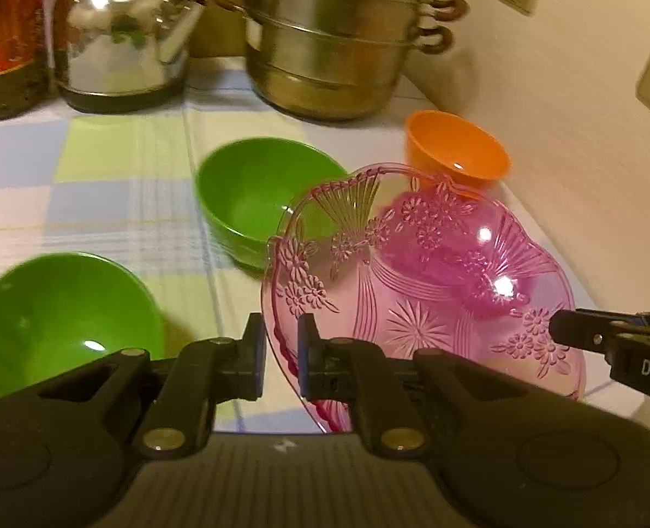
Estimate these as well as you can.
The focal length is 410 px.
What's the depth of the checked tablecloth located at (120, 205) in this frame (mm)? Close to 404 millimetres.
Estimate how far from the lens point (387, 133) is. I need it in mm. I'd estimate 611 millimetres.
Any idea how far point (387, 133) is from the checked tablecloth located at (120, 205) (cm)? About 41.0 centimetres apart.
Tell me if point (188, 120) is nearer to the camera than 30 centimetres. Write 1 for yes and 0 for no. 0
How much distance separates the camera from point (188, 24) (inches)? Point (188, 24) sits about 16.9 inches away.
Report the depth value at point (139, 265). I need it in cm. 36.3 centimetres from the camera.
